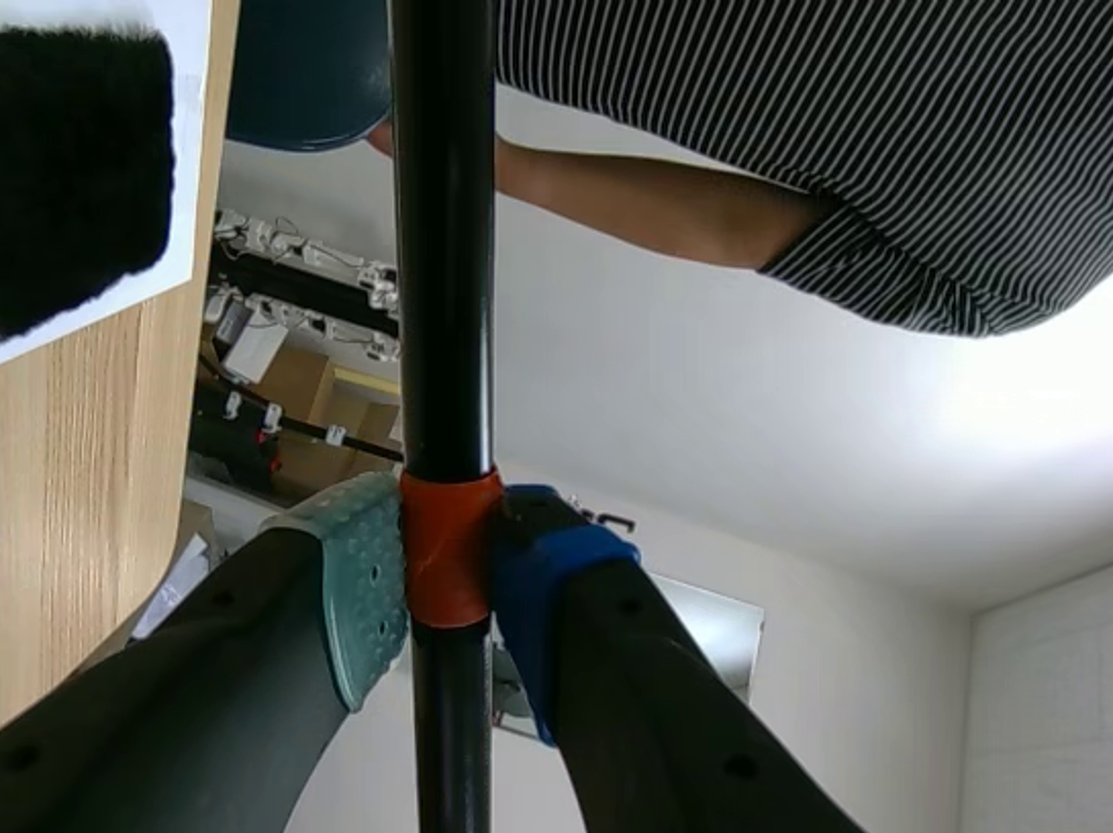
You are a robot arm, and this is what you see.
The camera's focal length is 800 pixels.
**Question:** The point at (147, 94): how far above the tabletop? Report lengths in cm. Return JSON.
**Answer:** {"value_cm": 9}

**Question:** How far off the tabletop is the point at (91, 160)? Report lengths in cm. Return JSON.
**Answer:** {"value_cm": 9}

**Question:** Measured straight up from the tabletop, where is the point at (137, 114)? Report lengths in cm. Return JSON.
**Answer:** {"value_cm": 9}

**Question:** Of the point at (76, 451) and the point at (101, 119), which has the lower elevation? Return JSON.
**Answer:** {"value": "point at (76, 451)"}

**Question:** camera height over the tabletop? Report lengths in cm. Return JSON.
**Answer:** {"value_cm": 24}

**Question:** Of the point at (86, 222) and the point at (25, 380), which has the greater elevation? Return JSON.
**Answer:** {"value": "point at (86, 222)"}

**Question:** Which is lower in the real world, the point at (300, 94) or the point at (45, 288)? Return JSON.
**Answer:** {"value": "point at (300, 94)"}

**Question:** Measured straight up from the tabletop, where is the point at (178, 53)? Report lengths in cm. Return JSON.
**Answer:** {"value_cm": 9}

